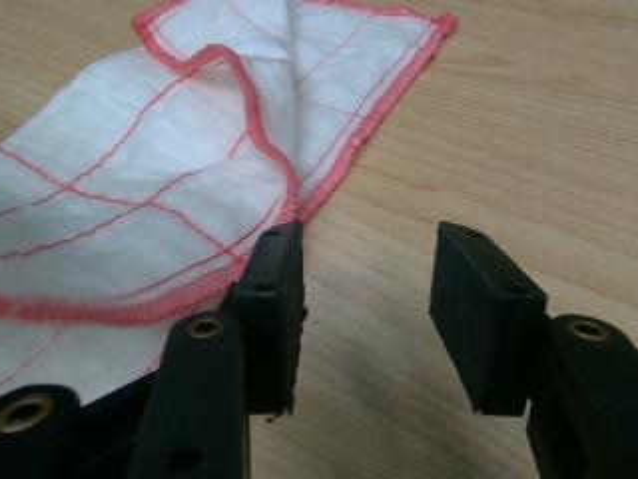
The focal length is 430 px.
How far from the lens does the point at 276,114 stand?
17.8cm

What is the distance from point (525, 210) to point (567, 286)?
0.032 m

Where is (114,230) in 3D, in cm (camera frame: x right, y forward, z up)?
(-7.4, 15.8, 0.3)

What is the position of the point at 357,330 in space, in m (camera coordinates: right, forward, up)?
(0.012, 0.135, -0.028)

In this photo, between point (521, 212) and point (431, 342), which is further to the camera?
point (521, 212)

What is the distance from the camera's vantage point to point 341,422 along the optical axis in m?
0.119

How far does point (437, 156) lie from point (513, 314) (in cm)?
11.8

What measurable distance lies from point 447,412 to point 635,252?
0.285 ft

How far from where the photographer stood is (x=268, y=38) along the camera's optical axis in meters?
0.214

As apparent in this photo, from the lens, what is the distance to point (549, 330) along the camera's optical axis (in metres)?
0.068

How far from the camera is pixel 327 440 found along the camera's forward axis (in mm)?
117

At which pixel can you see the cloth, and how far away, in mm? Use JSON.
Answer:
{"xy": [104, 200], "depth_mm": 171}

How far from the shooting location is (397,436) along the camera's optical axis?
4.56 inches

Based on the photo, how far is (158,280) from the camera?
0.143 m

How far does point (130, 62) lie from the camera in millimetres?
211

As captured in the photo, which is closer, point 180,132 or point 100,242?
point 100,242

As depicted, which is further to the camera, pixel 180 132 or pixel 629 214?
pixel 180 132

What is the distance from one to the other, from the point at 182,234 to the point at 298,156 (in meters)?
0.057
